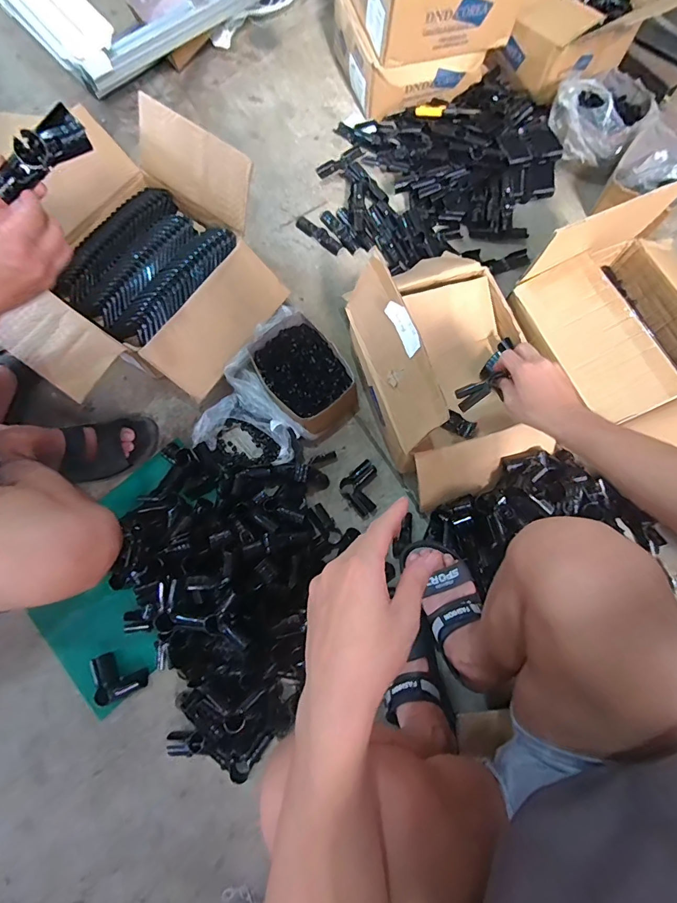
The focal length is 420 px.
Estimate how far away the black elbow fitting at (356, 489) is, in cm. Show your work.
Edge pixels: (366, 459), (365, 518)
Actual size: about 11.5 cm
Apparent size = sqrt((366 - 365)^2 + (518 - 459)^2) = 59 px
Depth = focal length * actual size / apparent size = 420 * 11.5 / 59 = 81.9 cm
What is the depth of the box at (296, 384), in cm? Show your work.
Edge pixels: (266, 331), (345, 423)
Actual size: about 24.5 cm
Apparent size = sqrt((345 - 266)^2 + (423 - 331)^2) = 121 px
Depth = focal length * actual size / apparent size = 420 * 24.5 / 121 = 85.0 cm
